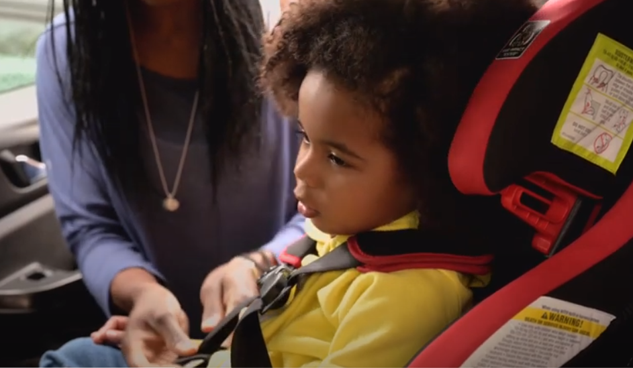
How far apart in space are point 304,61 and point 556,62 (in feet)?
0.82

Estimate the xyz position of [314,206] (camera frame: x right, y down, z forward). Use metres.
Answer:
(0.00, 0.02, 0.67)

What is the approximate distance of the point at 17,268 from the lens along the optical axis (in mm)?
1143

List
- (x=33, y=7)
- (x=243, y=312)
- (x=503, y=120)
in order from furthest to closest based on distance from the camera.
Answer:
(x=33, y=7), (x=243, y=312), (x=503, y=120)

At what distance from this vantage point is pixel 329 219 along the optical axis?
0.67 metres

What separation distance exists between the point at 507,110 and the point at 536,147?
5 centimetres

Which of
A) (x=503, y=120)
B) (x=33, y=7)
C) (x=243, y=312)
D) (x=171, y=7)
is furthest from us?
(x=33, y=7)

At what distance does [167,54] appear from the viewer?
0.94 metres

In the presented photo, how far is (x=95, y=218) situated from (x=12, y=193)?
369mm

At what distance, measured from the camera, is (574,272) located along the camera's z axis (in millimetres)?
577

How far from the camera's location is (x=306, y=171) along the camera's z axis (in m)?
0.65

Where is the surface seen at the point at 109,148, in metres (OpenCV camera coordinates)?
(-0.29, -0.05, 0.90)

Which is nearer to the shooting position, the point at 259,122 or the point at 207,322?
the point at 207,322

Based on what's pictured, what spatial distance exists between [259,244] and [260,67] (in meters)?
0.32

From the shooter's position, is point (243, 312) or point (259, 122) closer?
point (243, 312)

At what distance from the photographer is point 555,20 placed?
553 mm

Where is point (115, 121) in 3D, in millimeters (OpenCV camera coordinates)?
(-285, -88, 903)

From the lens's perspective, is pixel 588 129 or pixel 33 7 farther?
pixel 33 7

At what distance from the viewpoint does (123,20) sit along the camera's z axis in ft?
2.96

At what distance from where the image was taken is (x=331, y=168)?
0.64 metres

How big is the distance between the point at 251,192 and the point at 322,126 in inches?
14.6

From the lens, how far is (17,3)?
1.19 meters

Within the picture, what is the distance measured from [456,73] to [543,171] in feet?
0.39
